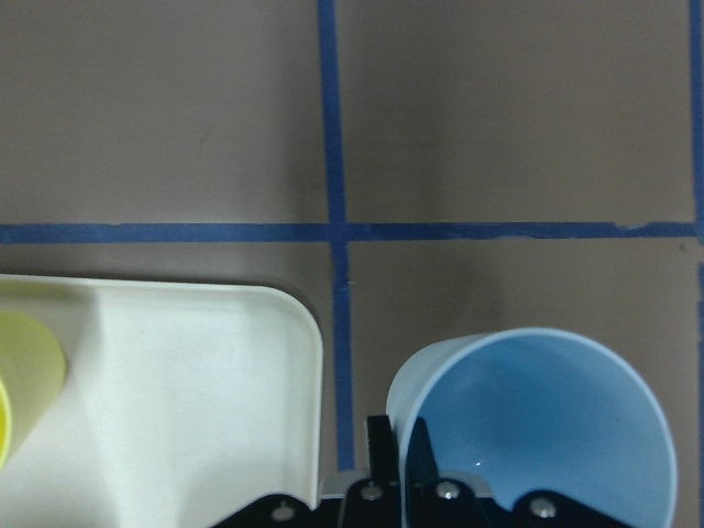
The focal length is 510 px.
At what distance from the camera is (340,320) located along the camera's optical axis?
0.958ft

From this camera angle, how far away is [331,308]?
291mm

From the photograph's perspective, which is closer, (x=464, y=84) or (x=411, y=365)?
(x=411, y=365)

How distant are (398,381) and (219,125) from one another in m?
0.167

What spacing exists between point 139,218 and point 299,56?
0.124m

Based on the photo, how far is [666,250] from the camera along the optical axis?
12.85 inches

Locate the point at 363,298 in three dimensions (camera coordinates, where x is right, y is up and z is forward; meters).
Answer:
(0.005, -0.019, 0.294)

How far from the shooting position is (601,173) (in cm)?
31.6

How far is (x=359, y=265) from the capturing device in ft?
0.960

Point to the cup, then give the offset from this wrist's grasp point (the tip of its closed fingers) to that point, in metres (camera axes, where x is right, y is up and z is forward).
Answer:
(527,428), offset (0.056, -0.007, 0.043)

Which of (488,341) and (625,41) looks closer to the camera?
(488,341)

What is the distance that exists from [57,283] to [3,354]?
7.3 centimetres

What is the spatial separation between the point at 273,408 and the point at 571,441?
161 mm

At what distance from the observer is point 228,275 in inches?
11.03

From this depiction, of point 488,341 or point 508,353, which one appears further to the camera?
point 508,353

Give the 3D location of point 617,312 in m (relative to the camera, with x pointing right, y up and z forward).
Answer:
(0.166, -0.030, 0.322)

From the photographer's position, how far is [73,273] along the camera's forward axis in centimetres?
26.6

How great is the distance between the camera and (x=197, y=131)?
27.4 cm
